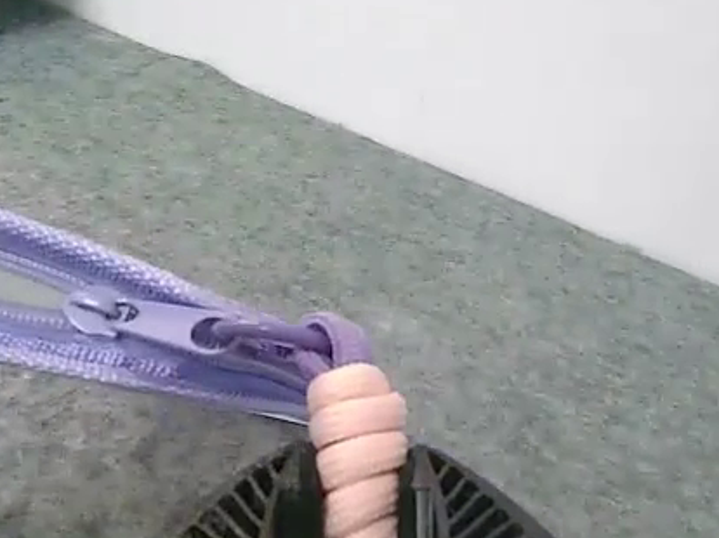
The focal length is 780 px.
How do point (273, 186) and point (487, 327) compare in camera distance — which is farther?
point (273, 186)

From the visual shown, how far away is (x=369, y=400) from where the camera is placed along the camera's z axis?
12.9 cm

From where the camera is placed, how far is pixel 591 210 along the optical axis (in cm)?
50.6

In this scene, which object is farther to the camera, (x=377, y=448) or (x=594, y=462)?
(x=594, y=462)

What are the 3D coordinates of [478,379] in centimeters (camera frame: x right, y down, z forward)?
(5.8, 5.4, 37.9)

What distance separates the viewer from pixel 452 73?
1.638 ft

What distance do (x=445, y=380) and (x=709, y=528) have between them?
13.5 centimetres

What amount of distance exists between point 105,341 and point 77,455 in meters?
0.179

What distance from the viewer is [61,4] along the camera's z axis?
598 millimetres

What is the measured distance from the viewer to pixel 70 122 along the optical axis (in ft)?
1.603

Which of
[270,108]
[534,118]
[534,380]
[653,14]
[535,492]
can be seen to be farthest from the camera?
[270,108]

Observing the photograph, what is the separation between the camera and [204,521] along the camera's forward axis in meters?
0.101

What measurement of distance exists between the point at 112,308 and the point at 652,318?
36.8 cm

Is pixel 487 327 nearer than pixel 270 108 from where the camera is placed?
Yes

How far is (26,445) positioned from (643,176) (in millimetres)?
371

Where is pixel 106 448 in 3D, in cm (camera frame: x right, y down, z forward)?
(-9.9, 7.1, 31.2)

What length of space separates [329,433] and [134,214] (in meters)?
0.331

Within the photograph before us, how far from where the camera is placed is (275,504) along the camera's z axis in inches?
4.24

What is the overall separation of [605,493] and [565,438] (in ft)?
0.106

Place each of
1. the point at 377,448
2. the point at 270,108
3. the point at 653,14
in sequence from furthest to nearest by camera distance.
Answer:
the point at 270,108, the point at 653,14, the point at 377,448

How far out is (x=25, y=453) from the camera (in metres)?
0.304

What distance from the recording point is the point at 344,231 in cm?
45.5

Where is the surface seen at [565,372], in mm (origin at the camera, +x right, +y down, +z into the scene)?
(106, 53, 395)
